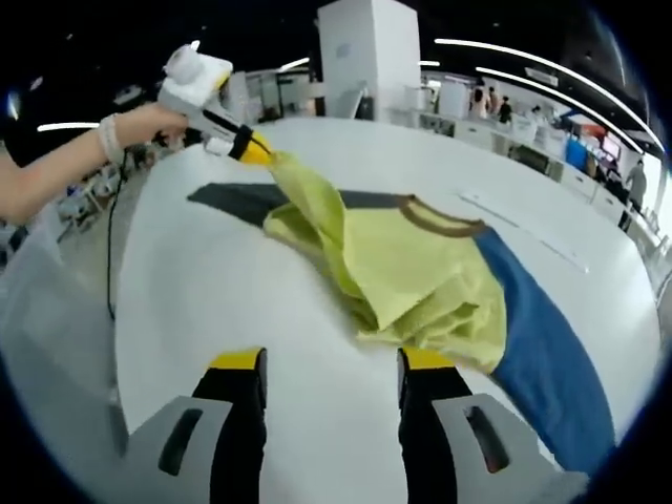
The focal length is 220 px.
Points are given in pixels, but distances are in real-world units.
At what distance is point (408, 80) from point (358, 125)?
2.376 metres

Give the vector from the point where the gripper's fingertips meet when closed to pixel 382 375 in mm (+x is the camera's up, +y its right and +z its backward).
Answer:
(-35, 26, -17)

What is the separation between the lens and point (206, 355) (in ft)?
0.521

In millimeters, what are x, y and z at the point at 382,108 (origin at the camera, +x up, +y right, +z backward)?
(1797, 630, -2310)

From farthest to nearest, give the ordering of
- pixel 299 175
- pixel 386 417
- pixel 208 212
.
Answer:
pixel 208 212, pixel 299 175, pixel 386 417

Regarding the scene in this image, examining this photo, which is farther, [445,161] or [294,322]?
[445,161]

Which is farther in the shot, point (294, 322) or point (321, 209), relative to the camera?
point (321, 209)

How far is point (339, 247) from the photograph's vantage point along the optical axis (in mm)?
213

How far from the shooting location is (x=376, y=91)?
216.4cm

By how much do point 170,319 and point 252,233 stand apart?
161 mm

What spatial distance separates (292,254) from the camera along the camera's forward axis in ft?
0.839

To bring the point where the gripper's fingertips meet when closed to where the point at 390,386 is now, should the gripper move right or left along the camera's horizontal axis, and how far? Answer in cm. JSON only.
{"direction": "right", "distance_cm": 3.0}

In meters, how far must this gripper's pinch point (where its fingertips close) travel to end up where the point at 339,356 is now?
0.041

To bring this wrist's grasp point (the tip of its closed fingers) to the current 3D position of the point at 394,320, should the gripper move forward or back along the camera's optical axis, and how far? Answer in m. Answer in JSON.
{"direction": "forward", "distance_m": 0.045}

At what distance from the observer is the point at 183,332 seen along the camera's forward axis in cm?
17.6

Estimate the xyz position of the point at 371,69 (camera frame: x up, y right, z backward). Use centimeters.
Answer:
(224.0, 47.7, -201.7)

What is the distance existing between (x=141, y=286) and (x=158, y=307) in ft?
0.234

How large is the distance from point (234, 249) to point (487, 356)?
30.1 cm

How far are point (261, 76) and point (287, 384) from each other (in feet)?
25.558

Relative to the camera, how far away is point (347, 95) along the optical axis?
1.384m

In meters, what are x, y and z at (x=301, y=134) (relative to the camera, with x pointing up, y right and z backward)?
(0.506, -0.130, -0.858)

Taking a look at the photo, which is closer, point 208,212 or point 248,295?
point 248,295

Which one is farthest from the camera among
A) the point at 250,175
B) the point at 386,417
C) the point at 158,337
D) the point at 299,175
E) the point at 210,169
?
the point at 210,169

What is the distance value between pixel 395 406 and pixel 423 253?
17.0 centimetres

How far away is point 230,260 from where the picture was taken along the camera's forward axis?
0.254 m

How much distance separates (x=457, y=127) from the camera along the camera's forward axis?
1.705 m

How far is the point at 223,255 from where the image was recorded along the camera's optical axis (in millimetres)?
263
